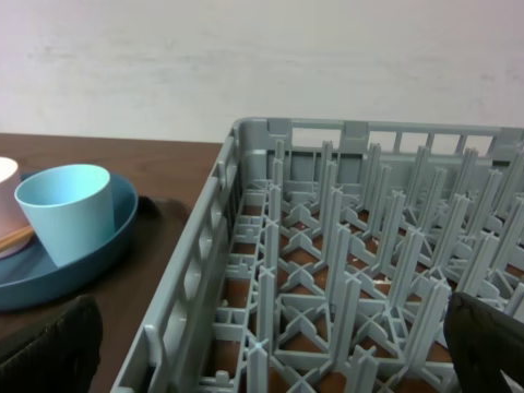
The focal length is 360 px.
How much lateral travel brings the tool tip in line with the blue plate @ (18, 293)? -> It comes to 0.192 meters left.
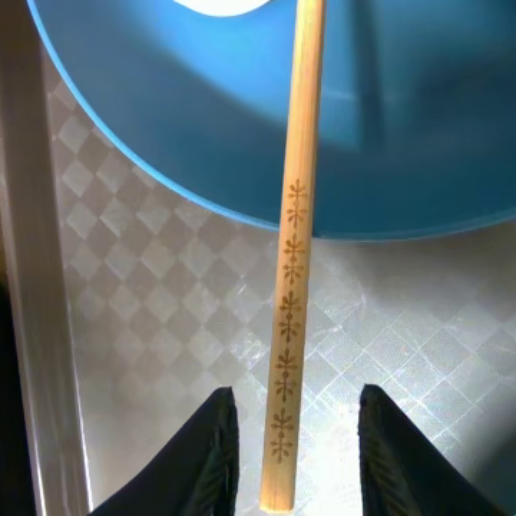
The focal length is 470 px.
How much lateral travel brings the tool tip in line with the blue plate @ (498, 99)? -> It comes to 0.061 meters right.
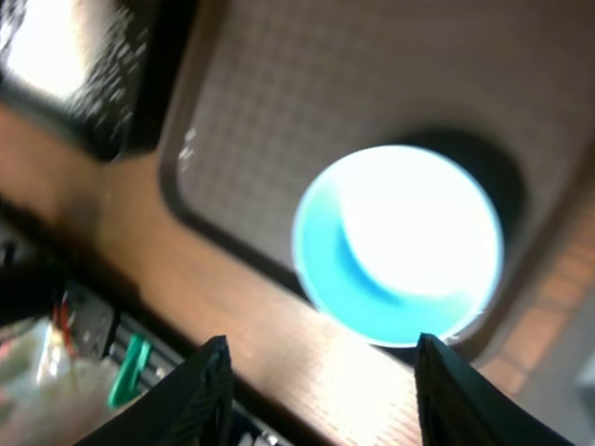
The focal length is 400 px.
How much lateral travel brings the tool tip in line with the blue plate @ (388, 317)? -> It comes to 0.048 meters right.
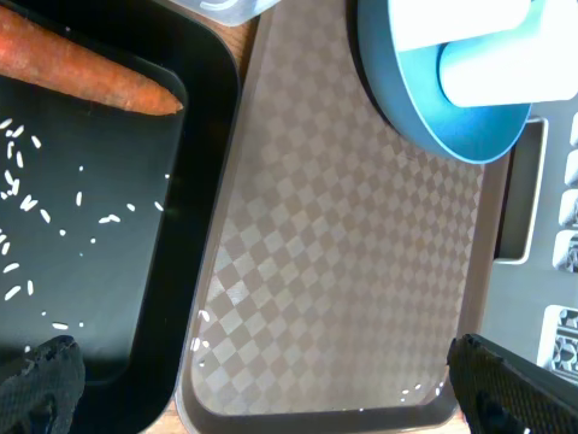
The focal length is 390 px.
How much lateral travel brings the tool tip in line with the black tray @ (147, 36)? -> It comes to 0.054 meters left.
